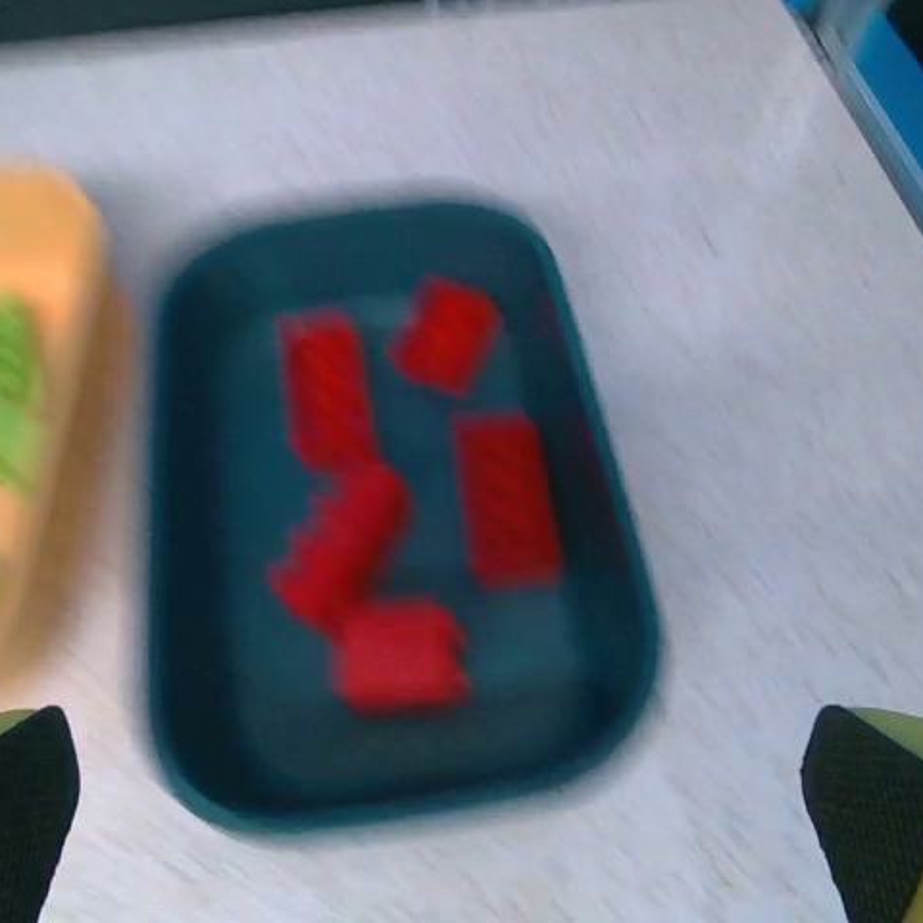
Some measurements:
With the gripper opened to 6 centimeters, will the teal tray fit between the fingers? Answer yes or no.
no
